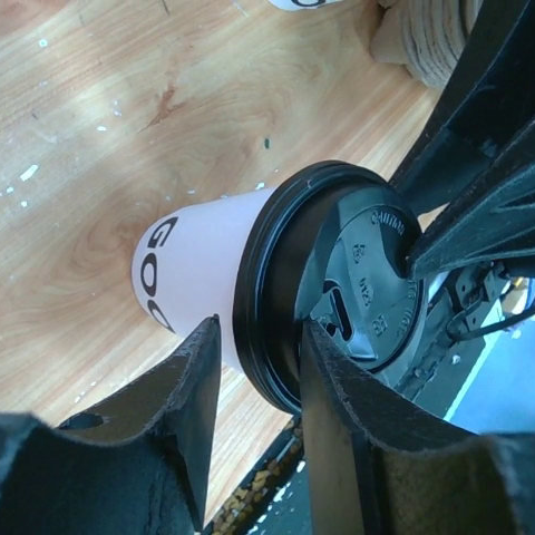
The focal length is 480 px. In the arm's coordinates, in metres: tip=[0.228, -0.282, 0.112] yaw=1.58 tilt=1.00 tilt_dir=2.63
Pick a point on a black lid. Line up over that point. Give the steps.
Black lid: at (336, 231)
Going straight down, the gripper lands at: (259, 328)
Error right in the image: about 0.019 m
Error up in the image: about 0.031 m
Image right, in the arm's axes = (cos(yaw), sin(yaw)) = (cos(1.58), sin(1.58)) = (-0.009, 1.000)
Image up, in the arm's axes = (-sin(yaw), cos(yaw)) = (-1.000, -0.009)
Move = error right * image right + error up * image up = 0.019 * (-0.009, 1.000) + 0.031 * (-1.000, -0.009) = (-0.031, 0.019) m
New position = tip + move = (0.228, -0.282) + (-0.031, 0.019) = (0.197, -0.263) m
Distance to move = sqrt((-0.031)^2 + 0.019^2) = 0.036 m
Lined up already (within 0.02 m)? 0.036 >= 0.02, so no
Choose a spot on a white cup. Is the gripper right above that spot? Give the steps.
White cup: at (187, 256)
Going straight down, the gripper lands at: (259, 328)
Error right in the image: about 0.001 m
Error up in the image: about 0.021 m
Image right, in the arm's axes = (cos(yaw), sin(yaw)) = (cos(1.58), sin(1.58)) = (-0.009, 1.000)
Image up, in the arm's axes = (-sin(yaw), cos(yaw)) = (-1.000, -0.009)
Move = error right * image right + error up * image up = 0.001 * (-0.009, 1.000) + 0.021 * (-1.000, -0.009) = (-0.021, 0.001) m
New position = tip + move = (0.228, -0.282) + (-0.021, 0.001) = (0.207, -0.281) m
Distance to move = sqrt((-0.021)^2 + 0.001^2) = 0.021 m
Lined up (within 0.02 m)? 0.021 >= 0.02, so no
